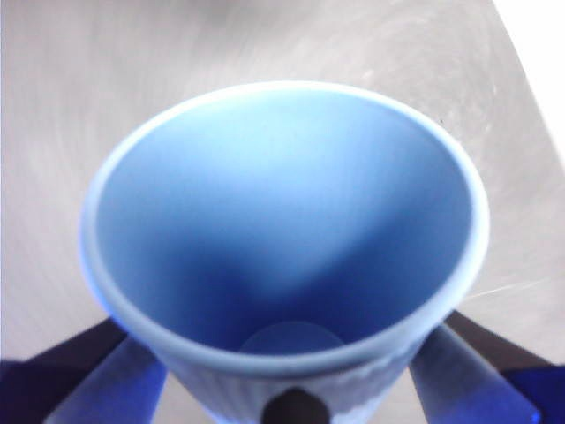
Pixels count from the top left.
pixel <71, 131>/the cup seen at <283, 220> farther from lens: Pixel <71, 131>
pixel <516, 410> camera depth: 6.5 centimeters
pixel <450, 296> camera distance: 6.2 centimeters
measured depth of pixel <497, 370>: 7.1 centimeters
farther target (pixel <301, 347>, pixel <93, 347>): Pixel <301, 347>
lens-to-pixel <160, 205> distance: 9.9 centimeters
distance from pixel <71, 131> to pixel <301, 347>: 18.0 centimeters
